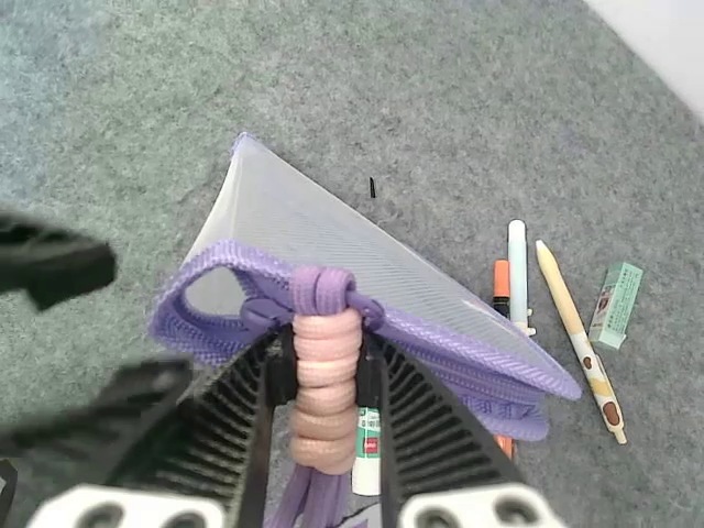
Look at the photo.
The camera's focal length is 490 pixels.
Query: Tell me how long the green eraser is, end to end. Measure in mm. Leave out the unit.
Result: 60
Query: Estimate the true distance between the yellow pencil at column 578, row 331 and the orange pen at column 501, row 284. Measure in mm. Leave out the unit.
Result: 60
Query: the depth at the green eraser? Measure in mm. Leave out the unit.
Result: 334
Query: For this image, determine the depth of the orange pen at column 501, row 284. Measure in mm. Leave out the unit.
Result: 332
